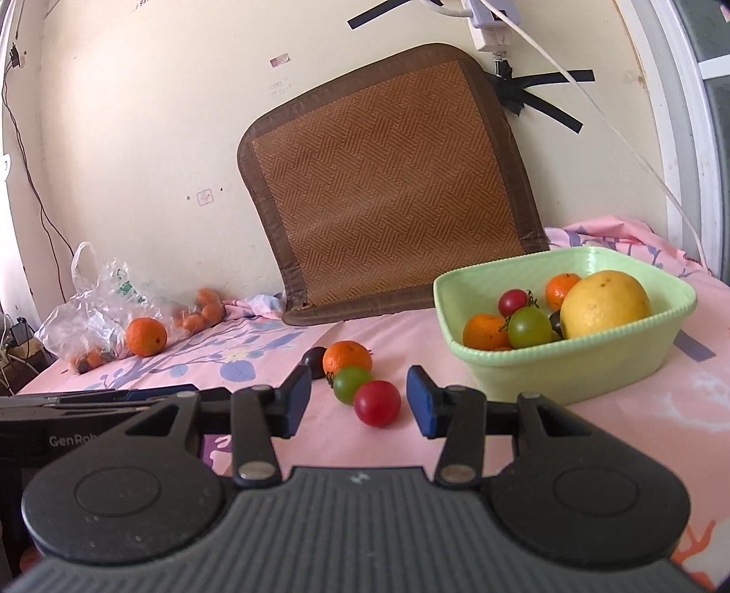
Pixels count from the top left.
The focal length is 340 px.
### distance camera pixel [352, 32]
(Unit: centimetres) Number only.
39.0

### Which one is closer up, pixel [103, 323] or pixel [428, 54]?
pixel [428, 54]

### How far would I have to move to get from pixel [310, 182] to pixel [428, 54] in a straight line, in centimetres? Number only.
24.9

